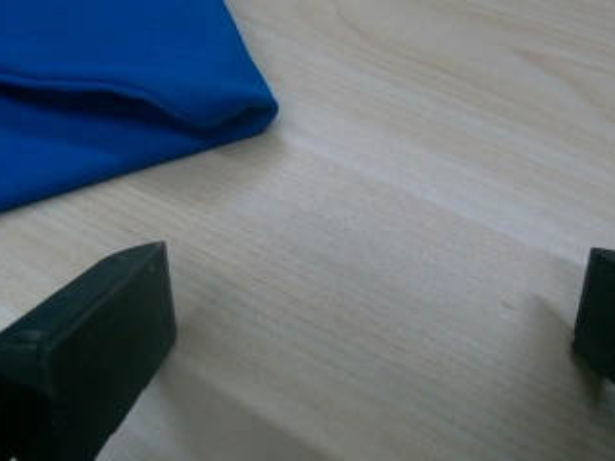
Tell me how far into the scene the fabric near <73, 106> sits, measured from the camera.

0.133m

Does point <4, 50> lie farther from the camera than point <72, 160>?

yes

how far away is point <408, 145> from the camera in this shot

0.121m

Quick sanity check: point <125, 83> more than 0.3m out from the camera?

no

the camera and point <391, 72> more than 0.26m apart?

no

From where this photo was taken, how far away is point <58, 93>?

0.136m

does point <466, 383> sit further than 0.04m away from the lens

yes

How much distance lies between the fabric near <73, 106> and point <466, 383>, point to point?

0.136m

